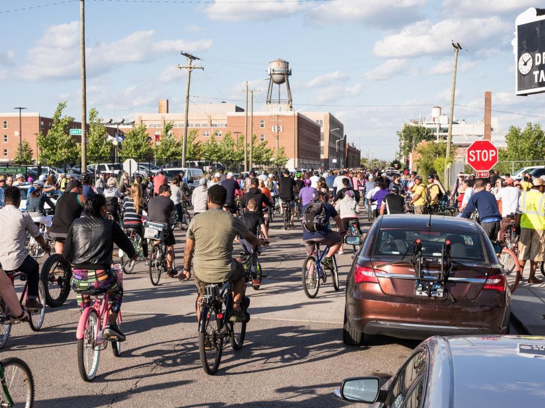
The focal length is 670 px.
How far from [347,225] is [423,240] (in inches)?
364

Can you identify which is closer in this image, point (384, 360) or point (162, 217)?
point (384, 360)

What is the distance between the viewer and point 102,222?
278 inches

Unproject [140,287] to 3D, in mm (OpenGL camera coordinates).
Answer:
(-2358, -1494, -12020)

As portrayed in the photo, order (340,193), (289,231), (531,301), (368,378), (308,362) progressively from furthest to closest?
(289,231), (340,193), (531,301), (308,362), (368,378)

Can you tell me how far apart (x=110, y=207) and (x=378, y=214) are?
8135 millimetres

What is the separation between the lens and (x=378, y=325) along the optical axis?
23.1ft

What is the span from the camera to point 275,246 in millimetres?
18547

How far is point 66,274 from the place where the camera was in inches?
398

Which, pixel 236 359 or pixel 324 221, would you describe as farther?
pixel 324 221

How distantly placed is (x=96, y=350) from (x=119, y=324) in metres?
1.06

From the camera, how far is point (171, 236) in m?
12.8

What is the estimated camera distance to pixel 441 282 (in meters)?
6.88

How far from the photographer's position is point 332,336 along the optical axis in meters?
8.33

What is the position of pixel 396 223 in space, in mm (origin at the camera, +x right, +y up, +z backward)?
(1452, -224, -7841)

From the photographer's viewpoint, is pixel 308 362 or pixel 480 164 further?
pixel 480 164

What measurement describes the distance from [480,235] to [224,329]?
3047 mm

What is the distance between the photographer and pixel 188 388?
6180 mm

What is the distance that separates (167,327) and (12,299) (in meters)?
4.28

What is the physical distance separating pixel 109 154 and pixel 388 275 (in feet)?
192

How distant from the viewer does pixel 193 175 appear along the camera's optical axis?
1657 inches

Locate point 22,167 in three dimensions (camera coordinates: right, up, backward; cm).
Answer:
(-1076, 157, -2890)

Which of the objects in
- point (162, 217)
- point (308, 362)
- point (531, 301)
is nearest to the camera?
point (308, 362)
